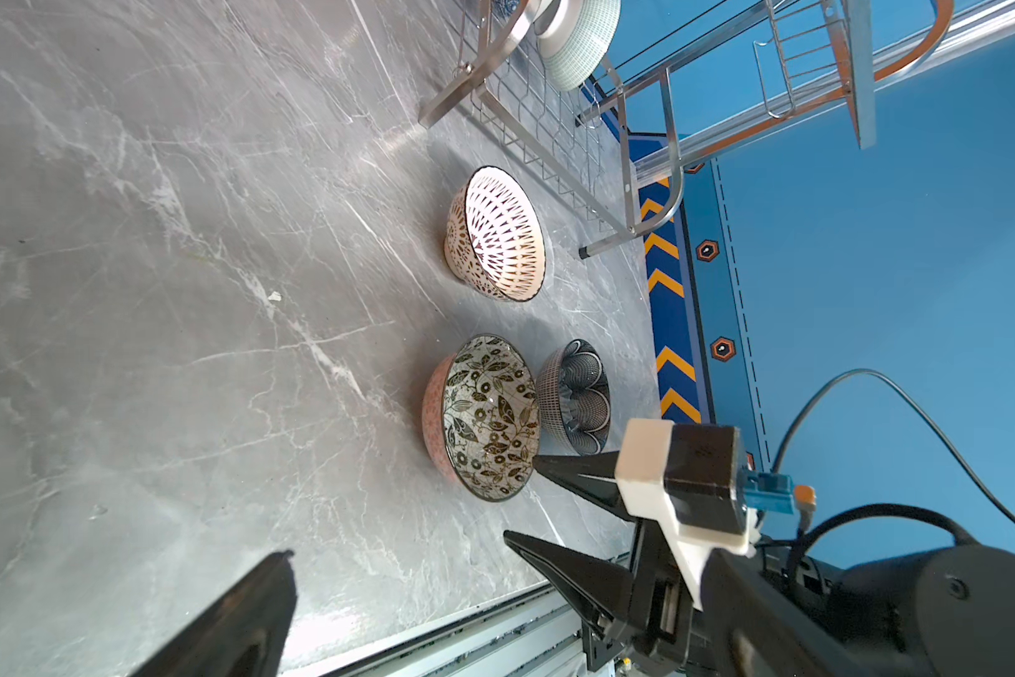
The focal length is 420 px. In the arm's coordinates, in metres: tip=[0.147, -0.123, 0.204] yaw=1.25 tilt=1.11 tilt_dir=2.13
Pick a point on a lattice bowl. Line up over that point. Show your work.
Lattice bowl: pixel (496, 255)
Spot straight below the gripper: (198, 520)
Gap right in the picture ≈ 0.207 m
Gap up in the picture ≈ 0.210 m
Picture right, in the arm's axes = (cos(yaw), sin(yaw)) = (cos(1.25), sin(1.25)) = (0.315, 0.949)
Picture up, in the arm's axes = (-sin(yaw), cos(yaw)) = (-0.949, 0.315)
Move = gap right × picture right + gap up × picture up = 0.207 × (0.315, 0.949) + 0.210 × (-0.949, 0.315) = (-0.134, 0.263) m
Goal = tip + move = (0.147, -0.123) + (-0.134, 0.263) = (0.013, 0.140) m
Length of the move = √((-0.134)² + 0.263²) = 0.295 m
Lined up before the move (within 0.02 m)? 0.295 ≥ 0.02, so no
